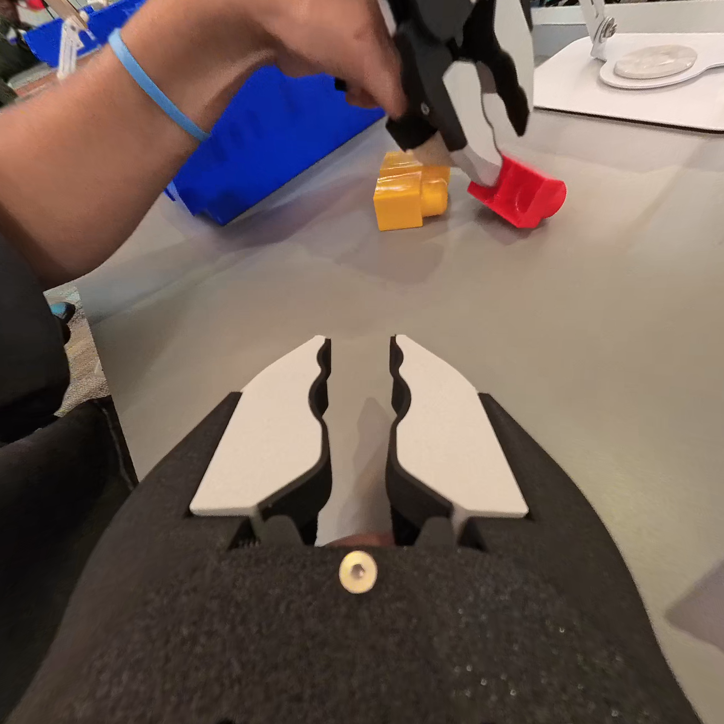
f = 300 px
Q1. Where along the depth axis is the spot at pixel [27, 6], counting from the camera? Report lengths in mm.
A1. Depth: 1365 mm.

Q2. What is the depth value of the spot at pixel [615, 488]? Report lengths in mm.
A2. 137 mm.

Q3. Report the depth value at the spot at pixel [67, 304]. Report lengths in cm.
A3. It's 168.1 cm away.

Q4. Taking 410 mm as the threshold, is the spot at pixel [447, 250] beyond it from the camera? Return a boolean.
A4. False

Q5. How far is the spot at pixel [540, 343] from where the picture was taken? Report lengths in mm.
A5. Looks like 183 mm.

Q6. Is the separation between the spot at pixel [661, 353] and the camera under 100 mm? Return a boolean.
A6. False

